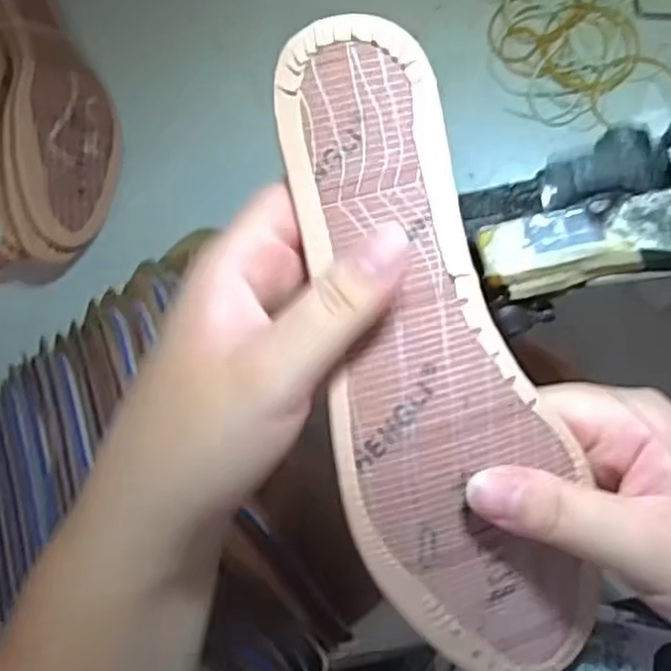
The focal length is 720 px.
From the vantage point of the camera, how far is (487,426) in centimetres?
23.8

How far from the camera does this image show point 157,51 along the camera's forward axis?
0.513 metres

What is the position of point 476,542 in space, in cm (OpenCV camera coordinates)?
(5.0, 6.9, 25.0)

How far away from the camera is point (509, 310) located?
0.928ft

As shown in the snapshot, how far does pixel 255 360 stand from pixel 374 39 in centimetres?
11.1

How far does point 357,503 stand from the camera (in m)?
0.243

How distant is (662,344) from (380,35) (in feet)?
0.950

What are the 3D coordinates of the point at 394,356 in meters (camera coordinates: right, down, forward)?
(0.021, 0.006, 0.238)

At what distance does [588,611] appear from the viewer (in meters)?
0.268

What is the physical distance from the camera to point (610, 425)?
0.789 feet

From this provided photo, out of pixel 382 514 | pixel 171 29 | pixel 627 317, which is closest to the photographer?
pixel 382 514

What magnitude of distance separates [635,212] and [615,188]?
0.053 feet

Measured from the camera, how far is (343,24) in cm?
23.1

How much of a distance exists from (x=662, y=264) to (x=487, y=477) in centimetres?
10.9

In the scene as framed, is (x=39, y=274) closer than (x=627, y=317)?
No

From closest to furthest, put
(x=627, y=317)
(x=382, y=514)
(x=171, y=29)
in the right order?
(x=382, y=514), (x=627, y=317), (x=171, y=29)

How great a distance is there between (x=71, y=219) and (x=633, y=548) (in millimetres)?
370

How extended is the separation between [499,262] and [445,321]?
0.045 metres

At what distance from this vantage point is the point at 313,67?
23.3cm

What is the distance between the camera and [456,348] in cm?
23.8

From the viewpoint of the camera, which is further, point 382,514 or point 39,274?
point 39,274

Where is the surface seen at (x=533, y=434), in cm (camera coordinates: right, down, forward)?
(6.8, 3.3, 24.1)
